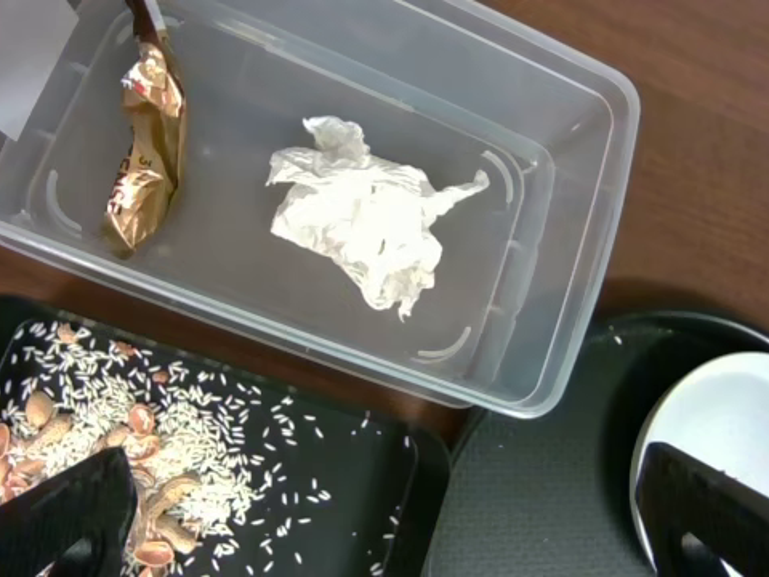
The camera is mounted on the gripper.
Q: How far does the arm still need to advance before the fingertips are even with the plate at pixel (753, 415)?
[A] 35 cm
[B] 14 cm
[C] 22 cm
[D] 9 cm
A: [C]
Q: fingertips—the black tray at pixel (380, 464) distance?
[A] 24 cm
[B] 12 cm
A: [A]
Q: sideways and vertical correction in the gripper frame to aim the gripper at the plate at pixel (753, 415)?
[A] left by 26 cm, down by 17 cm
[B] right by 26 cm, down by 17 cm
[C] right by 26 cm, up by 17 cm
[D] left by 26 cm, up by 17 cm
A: [B]
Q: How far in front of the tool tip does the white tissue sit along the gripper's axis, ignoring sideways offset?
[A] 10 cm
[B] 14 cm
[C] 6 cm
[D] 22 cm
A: [D]
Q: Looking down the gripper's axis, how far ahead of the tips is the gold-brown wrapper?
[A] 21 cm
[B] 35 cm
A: [A]
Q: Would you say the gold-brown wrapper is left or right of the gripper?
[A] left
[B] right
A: [A]
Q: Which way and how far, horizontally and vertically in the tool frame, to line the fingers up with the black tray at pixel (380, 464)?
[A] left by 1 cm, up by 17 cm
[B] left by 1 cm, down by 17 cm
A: [B]
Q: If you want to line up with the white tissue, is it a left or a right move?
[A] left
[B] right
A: [A]
